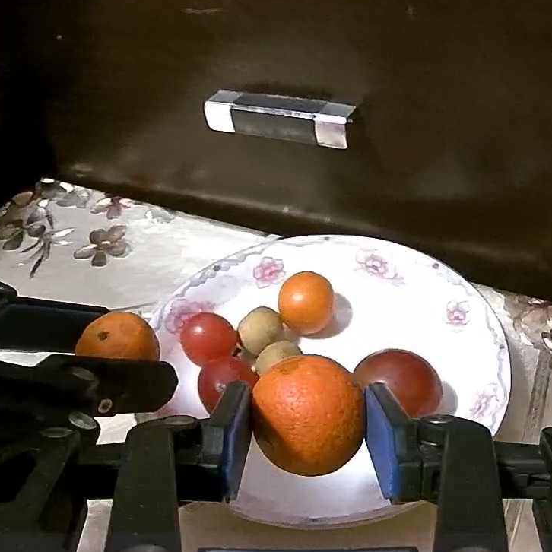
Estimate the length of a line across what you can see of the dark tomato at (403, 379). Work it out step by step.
Physical size ~ 3.8 cm
Edge pixels: (365, 357), (440, 401)
Apparent size = sqrt((440 - 365)**2 + (401 - 357)**2) = 87 px
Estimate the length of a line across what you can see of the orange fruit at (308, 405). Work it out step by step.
Physical size ~ 2.9 cm
Edge pixels: (308, 355), (308, 475)
Apparent size = 475 - 355 = 120 px
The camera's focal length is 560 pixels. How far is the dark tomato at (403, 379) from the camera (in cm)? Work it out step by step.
Distance from the camera = focal length * physical size / apparent size = 560 * 3.8 / 87 = 24.5 cm
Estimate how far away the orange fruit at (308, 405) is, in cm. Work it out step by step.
Distance from the camera = focal length * physical size / apparent size = 560 * 2.9 / 120 = 13.5 cm
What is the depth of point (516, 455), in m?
0.087
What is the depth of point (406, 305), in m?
0.305
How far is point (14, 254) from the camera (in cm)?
37.7
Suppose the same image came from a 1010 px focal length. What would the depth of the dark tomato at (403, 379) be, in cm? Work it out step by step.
Distance from the camera = focal length * physical size / apparent size = 1010 * 3.8 / 87 = 44.1 cm
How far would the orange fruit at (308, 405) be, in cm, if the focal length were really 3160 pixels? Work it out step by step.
Distance from the camera = focal length * physical size / apparent size = 3160 * 2.9 / 120 = 76.4 cm
